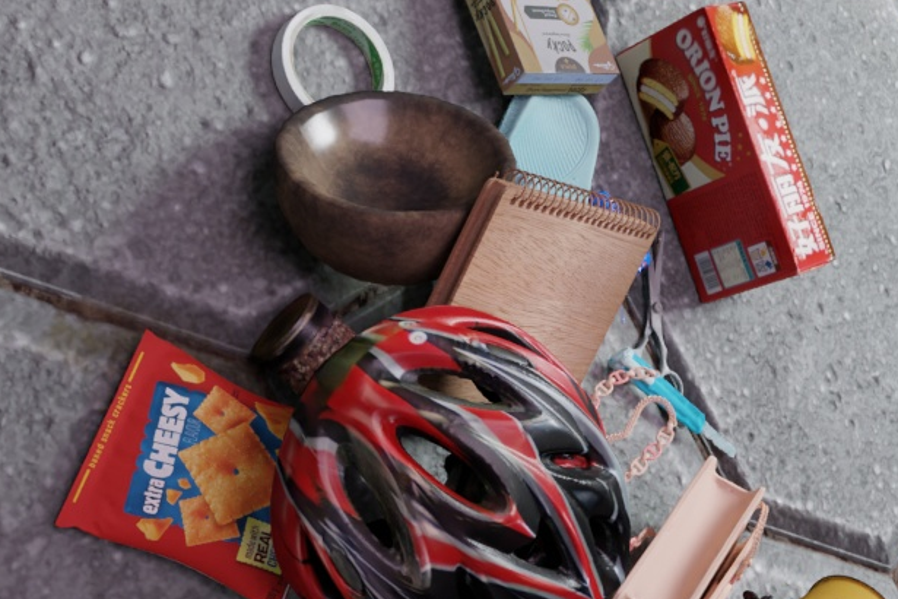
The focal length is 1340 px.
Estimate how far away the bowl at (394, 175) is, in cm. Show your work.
Edge pixels: (274, 167), (514, 167)
Actual span ~ 16.3 cm
Apparent span = 514 - 274 = 240 px
Distance from the camera = focal length * actual span / apparent span = 1340 * 16.3 / 240 = 91.0 cm
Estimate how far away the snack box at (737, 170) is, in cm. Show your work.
Edge pixels: (676, 20), (770, 283)
Actual span ~ 23.9 cm
Apparent span = sqrt((770 - 676)**2 + (283 - 20)**2) = 279 px
Distance from the camera = focal length * actual span / apparent span = 1340 * 23.9 / 279 = 114.8 cm
